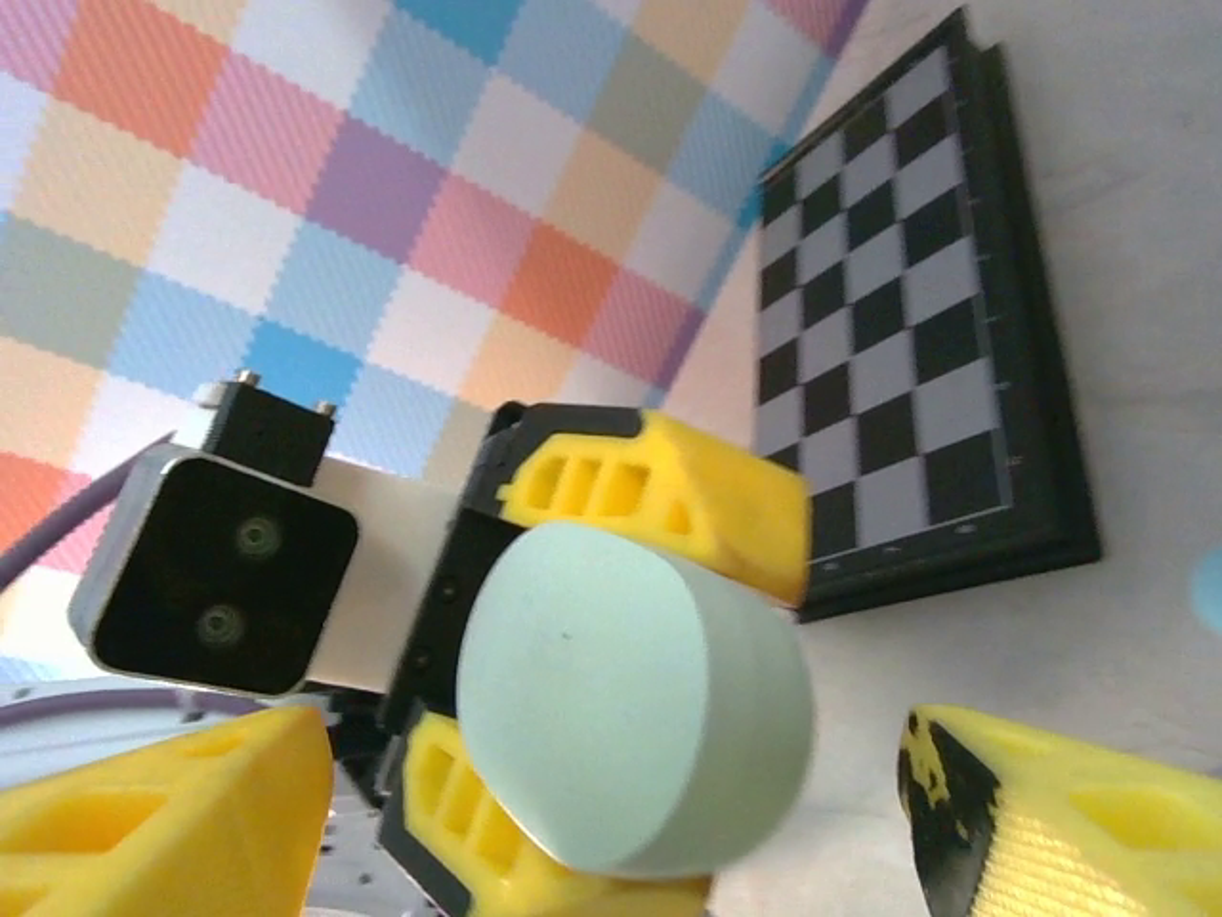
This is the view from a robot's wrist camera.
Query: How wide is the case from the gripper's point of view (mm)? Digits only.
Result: 53
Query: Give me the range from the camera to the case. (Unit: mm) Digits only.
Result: 89
